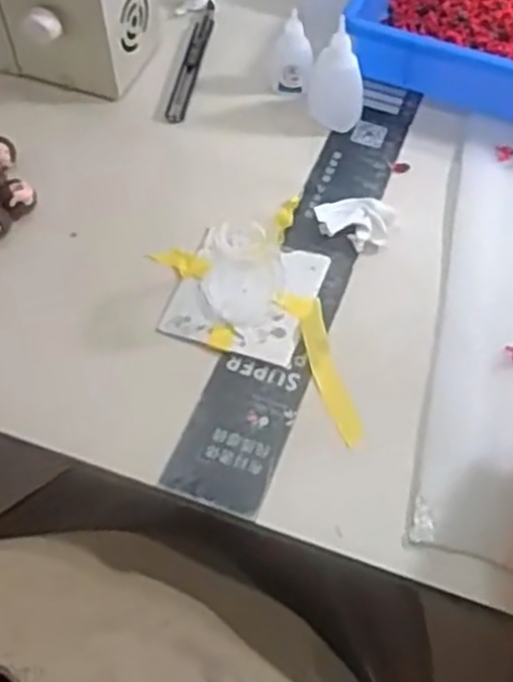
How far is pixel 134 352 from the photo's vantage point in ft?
1.698

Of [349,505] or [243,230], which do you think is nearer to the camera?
[349,505]

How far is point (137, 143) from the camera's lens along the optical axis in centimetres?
60.8

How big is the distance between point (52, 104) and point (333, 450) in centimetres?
36.2

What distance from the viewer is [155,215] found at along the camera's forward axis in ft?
1.870

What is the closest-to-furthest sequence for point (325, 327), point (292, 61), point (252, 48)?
point (325, 327) < point (292, 61) < point (252, 48)

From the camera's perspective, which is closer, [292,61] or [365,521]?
[365,521]

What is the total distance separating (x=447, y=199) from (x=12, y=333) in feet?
1.046

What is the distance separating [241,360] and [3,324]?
0.157 meters

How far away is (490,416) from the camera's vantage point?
1.593 ft

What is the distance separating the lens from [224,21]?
0.690 meters

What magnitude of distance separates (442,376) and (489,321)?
0.174ft

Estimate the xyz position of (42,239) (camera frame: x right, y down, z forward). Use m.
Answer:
(-0.148, -0.073, 0.563)

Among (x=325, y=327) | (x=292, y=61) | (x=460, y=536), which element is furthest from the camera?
(x=292, y=61)

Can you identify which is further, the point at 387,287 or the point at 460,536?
the point at 387,287

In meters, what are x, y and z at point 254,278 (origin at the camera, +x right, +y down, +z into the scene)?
(0.000, -0.043, 0.534)

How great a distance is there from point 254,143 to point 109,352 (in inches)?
8.08

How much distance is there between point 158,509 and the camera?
47.4cm

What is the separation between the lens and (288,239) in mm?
558

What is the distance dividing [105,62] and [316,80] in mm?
164

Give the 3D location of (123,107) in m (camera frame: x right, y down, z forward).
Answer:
(-0.106, -0.188, 0.623)

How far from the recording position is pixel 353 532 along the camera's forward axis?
1.502ft

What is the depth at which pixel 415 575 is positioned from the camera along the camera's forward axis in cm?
44.5
